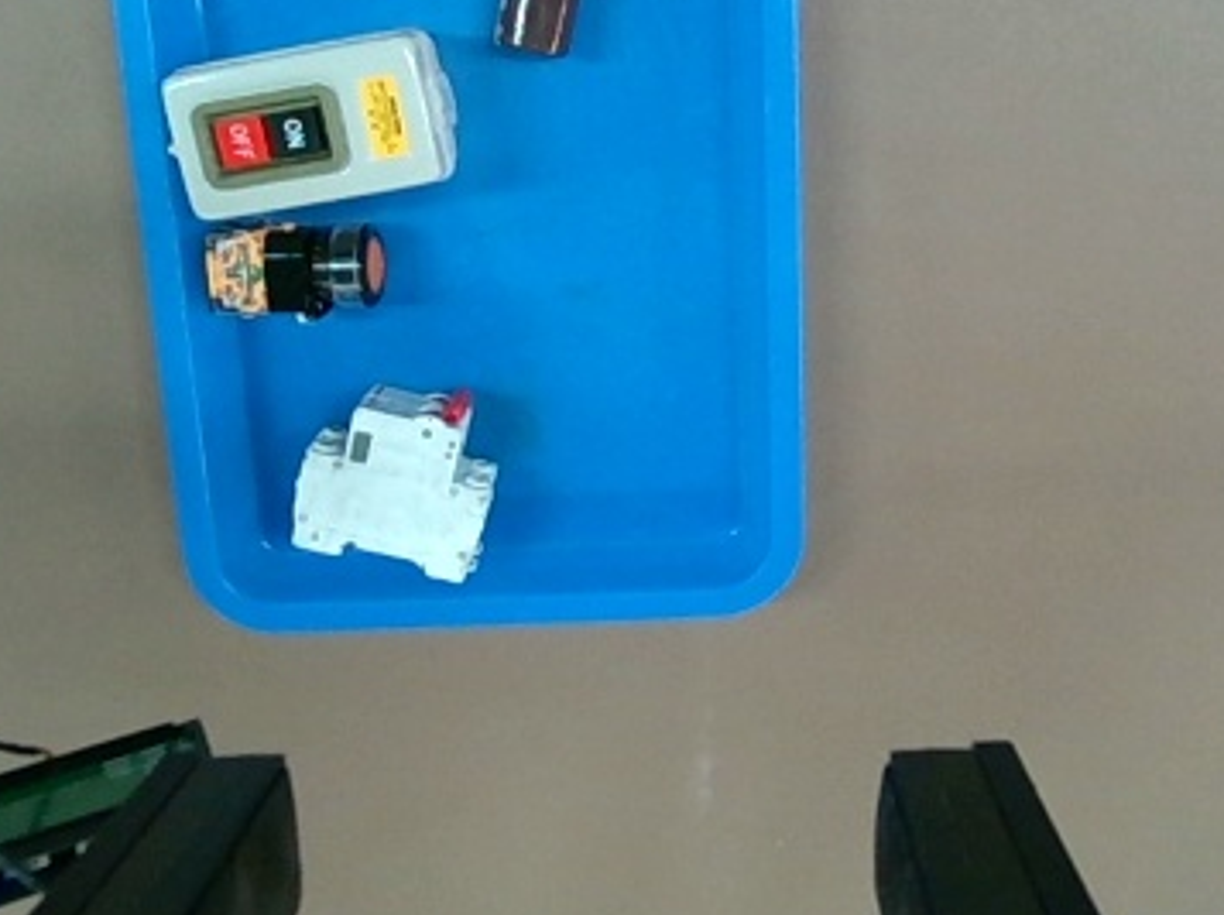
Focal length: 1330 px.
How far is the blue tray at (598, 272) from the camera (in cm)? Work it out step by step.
True size ~ 26.1 cm
Edges: (142, 229), (797, 207)
Apparent size = sqrt((797 - 142)**2 + (229 - 207)**2) = 655 px
Distance = focal length * true size / apparent size = 1330 * 26.1 / 655 = 53.0 cm
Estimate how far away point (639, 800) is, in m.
0.63
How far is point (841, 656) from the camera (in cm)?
61.2
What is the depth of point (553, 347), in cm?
57.4
